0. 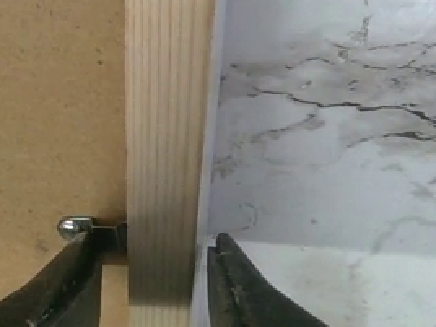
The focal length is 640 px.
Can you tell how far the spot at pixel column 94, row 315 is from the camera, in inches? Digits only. 4.9
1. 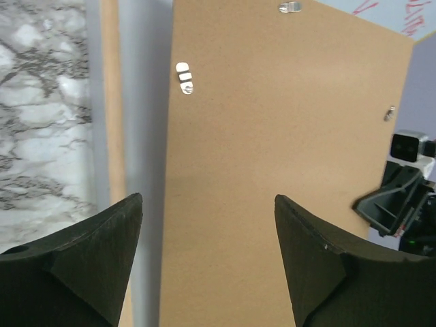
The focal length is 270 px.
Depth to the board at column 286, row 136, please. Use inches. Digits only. 10.0
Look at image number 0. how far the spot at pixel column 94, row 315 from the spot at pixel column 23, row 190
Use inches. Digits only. 1.6
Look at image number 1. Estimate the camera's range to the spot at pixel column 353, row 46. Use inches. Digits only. 10.4
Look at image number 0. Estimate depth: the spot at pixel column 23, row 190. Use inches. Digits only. 5.9
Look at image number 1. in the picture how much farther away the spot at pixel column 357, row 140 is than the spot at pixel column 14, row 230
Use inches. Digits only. 5.3
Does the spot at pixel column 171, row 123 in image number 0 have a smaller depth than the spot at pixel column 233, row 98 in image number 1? Yes.
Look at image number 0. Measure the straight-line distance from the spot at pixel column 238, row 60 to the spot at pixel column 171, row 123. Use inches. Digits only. 0.7
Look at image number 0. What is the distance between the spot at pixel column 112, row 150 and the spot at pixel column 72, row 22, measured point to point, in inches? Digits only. 1.2
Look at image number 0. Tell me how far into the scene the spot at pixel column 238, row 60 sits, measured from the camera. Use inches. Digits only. 5.1
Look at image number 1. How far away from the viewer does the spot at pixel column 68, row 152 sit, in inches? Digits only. 7.8
